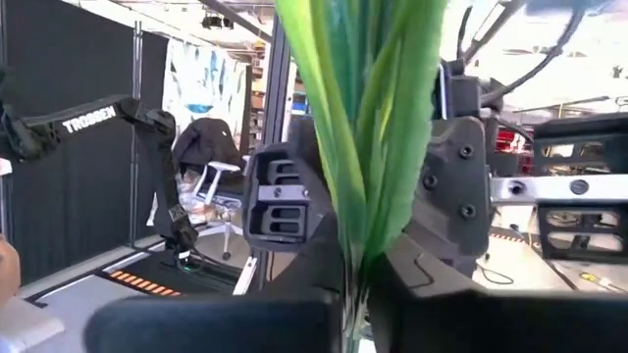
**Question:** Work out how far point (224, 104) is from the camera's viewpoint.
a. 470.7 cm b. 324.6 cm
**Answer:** b

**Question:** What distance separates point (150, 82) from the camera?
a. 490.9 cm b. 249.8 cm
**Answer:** b

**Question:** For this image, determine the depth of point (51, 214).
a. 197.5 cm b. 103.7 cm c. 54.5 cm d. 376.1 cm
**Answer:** a

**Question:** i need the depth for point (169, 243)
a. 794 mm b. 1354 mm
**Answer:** a

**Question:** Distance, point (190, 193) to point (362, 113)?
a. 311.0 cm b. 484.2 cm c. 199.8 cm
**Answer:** a

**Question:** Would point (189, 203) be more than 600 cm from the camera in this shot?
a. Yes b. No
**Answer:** b

